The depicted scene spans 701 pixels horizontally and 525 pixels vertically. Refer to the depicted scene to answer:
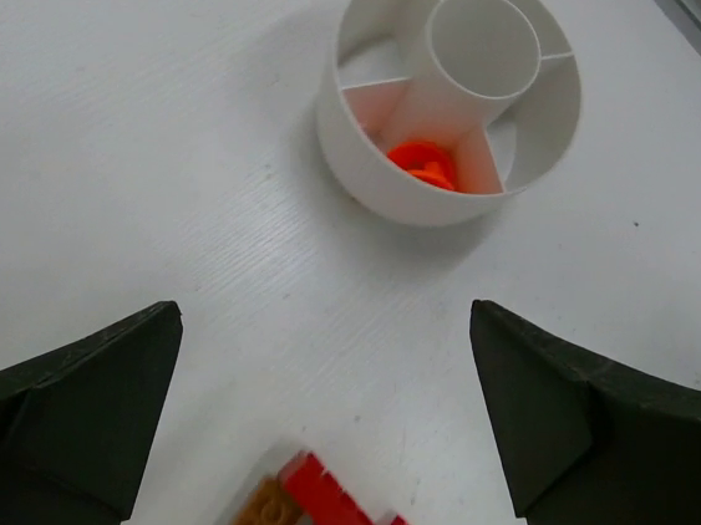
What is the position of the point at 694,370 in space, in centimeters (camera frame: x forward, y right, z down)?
(37.5, 26.3, 8.2)

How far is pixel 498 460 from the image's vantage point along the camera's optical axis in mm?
329

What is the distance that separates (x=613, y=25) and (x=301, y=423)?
1.378ft

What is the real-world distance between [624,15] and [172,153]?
0.404 metres

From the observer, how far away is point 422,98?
26.3cm

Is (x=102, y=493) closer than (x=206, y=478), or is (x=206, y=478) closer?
(x=102, y=493)

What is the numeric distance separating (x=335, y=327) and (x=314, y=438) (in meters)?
0.071

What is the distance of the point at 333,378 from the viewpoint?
1.035 feet

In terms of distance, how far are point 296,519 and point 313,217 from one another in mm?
188

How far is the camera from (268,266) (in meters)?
0.320

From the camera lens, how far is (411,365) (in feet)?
1.078

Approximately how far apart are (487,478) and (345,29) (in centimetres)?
30.0

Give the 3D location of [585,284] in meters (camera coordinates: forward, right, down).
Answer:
(0.369, 0.177, 0.016)

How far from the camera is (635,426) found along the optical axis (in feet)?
0.220

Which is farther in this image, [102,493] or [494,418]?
[494,418]

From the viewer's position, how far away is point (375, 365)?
1.061 ft

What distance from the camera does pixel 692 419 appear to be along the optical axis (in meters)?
0.057

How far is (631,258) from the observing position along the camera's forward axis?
38.2 cm

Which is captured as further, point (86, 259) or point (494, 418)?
point (86, 259)

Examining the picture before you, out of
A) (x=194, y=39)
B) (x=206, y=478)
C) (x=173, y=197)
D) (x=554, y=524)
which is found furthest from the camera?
(x=194, y=39)

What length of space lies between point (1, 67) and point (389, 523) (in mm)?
384

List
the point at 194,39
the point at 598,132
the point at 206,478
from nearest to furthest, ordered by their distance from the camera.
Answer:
the point at 206,478, the point at 194,39, the point at 598,132

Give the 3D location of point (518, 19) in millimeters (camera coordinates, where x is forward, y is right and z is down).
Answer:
(255, 89, -128)
